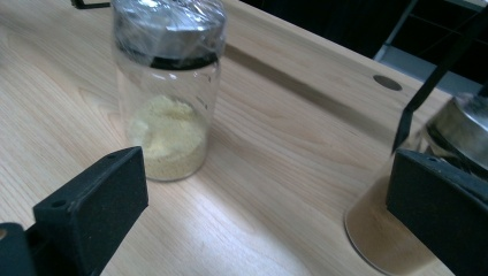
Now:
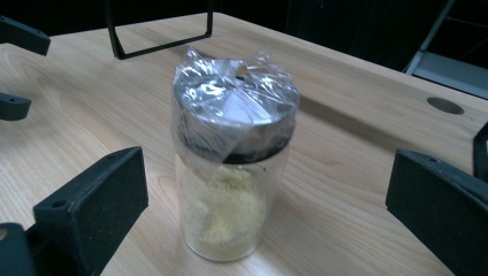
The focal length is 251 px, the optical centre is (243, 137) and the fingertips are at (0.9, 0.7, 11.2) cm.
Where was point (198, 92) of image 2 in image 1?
[133, 2]
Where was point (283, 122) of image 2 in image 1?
[207, 34]
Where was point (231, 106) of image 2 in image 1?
[161, 14]
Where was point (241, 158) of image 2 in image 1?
[168, 62]
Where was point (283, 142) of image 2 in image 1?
[209, 57]
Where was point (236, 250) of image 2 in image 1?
[173, 168]
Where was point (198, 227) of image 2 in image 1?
[138, 143]
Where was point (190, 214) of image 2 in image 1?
[130, 129]
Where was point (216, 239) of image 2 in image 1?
[154, 155]
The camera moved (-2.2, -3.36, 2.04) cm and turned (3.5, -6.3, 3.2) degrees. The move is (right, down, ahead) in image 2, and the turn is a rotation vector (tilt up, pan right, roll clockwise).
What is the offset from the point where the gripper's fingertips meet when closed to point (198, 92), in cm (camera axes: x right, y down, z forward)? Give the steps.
Same point in image 1: (133, 2)
Lens distortion: small
With the camera's turn undone = (133, 2) rotated by (-3.5, 6.3, -3.2) degrees = (161, 31)
Disparity in y = 31 - 92 = -61 px
Pixels from centre = 31 - 137 = -106 px
Depth = (focal length * move down - pixels from centre * move ahead) / disparity = (251 * (-3.36) - (-106) * 2.04) / (-61) = (-843.36 - (-216.24)) / (-61) = -627.12 / (-61) = 10.3 cm
Right of the camera = (x - centre x) * depth / focal length = (198 - 243) * 10.3 / 251 = -1.8 cm
Down from the camera = (y - centre y) * depth / focal length = (92 - 137) * 10.3 / 251 = -1.8 cm
From the fingertips = (right, down, depth) - fingertips = (-1.8, -1.8, 10.3) - (0.9, 0.7, 11.2) = (-2.7, -2.5, -0.9) cm
If I closed now, would that point be between the fingertips? no
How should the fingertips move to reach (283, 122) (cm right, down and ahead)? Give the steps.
Same point in image 1: (207, 34)
Lens distortion: small
With the camera's turn undone = (207, 34) rotated by (-3.5, 6.3, -3.2) degrees = (230, 54)
Disparity in y = 54 - 122 = -68 px
Pixels from centre = 54 - 137 = -83 px
Depth = (focal length * move down - pixels from centre * move ahead) / disparity = (251 * (-3.36) - (-83) * 2.04) / (-68) = (-843.36 - (-169.32)) / (-68) = -674.04 / (-68) = 9.9 cm
Right of the camera = (x - centre x) * depth / focal length = (283 - 243) * 9.9 / 251 = 1.6 cm
Down from the camera = (y - centre y) * depth / focal length = (122 - 137) * 9.9 / 251 = -0.6 cm
From the fingertips = (right, down, depth) - fingertips = (1.6, -0.6, 9.9) - (0.9, 0.7, 11.2) = (0.7, -1.3, -1.3) cm
If I closed now, would that point be between the fingertips? maybe
